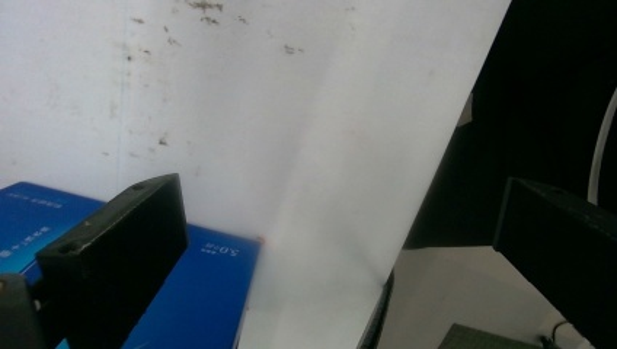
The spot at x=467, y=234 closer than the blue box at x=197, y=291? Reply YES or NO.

NO

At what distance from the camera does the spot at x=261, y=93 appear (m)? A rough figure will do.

0.28 metres

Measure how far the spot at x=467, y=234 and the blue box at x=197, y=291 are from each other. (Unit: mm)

381 millimetres

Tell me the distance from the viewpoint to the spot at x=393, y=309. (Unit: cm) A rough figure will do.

117 centimetres

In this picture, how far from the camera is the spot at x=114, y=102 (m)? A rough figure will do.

0.28 metres

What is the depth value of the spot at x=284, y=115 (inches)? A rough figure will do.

11 inches

